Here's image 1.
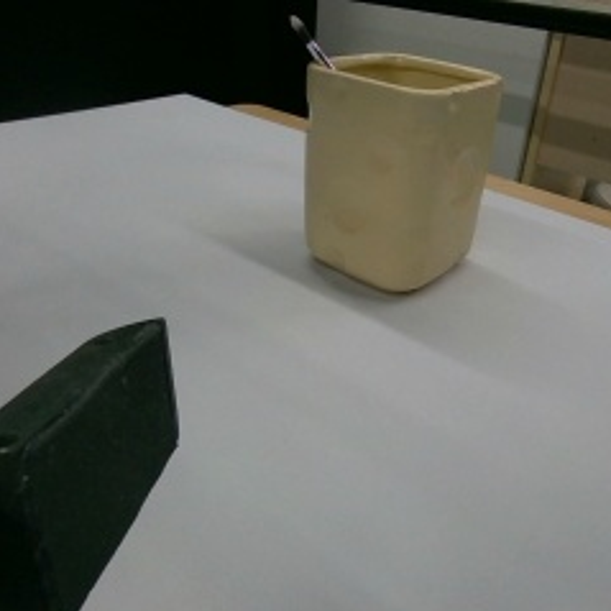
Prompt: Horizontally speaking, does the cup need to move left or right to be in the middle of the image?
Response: left

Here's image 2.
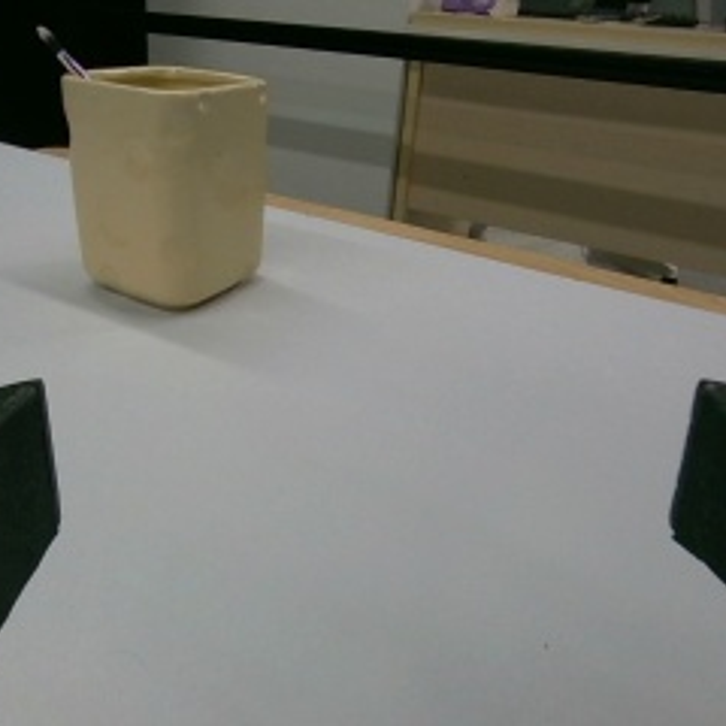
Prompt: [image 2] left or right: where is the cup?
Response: left

